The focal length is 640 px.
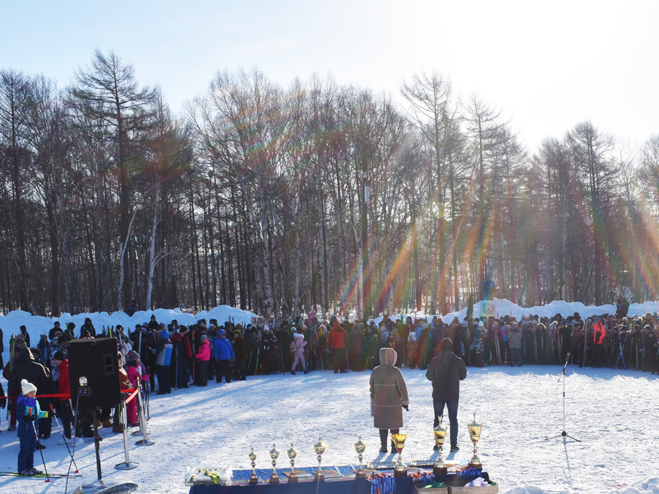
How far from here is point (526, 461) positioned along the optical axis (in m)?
8.07

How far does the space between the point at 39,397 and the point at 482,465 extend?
7437mm

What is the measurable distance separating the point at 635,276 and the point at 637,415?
110 ft

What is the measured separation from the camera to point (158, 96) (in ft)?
110

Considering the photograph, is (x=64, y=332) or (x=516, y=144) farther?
(x=516, y=144)

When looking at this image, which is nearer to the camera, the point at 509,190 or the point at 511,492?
the point at 511,492

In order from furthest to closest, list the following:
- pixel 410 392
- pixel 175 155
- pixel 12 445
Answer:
1. pixel 175 155
2. pixel 410 392
3. pixel 12 445

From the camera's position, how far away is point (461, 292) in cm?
5449

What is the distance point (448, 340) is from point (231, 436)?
3957mm

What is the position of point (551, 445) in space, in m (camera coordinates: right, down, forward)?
(3.16, 2.83, 8.83)

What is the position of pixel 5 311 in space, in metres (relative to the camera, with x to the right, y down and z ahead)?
(-18.85, 3.78, 39.00)

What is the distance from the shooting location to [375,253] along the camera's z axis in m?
36.2

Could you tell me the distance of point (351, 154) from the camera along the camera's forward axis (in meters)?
33.4

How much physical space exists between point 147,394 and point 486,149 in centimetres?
2933

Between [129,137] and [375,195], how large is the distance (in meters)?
12.8

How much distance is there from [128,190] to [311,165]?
9.23m

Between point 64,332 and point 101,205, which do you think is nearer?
point 64,332

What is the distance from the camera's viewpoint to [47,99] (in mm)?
33969

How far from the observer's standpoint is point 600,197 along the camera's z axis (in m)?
39.1

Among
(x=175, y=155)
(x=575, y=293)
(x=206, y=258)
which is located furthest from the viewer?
(x=206, y=258)

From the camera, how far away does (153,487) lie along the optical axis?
768cm

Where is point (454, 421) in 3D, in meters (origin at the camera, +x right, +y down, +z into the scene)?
(1.77, 2.47, 8.92)

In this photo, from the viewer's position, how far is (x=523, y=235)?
132ft
